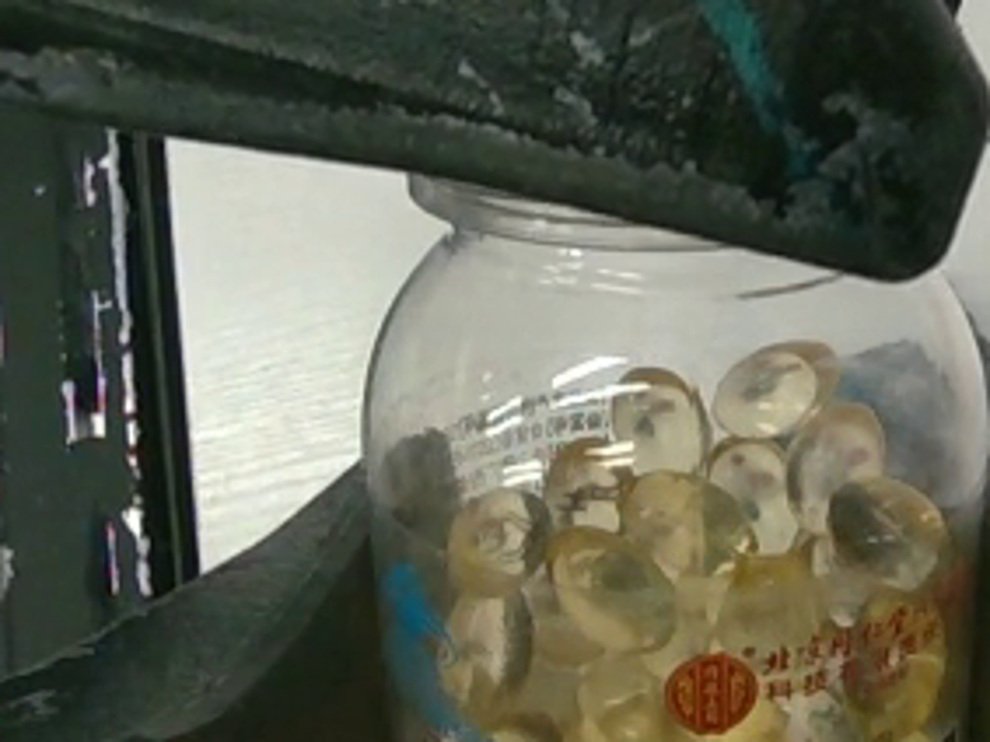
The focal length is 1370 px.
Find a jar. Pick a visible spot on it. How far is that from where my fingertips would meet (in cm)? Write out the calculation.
Where the fingertips would meet: pixel (686, 456), depth ≈ 14.9 cm
Jar: pixel (676, 470), depth ≈ 9.4 cm
Ahead = object depth − fingertip depth = 9.4 − 14.9 = -5.5 cm
Right of the fingertips ≈ 0.0 cm
Down from the fingertips ≈ -0.5 cm
Straight-line distance = √(ahead² + right² + down²) = √((-5.5)² + 0.0² + (-0.5)²) = 5.5 cm
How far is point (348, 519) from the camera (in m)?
0.12
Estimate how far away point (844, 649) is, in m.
0.10
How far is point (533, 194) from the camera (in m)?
0.08
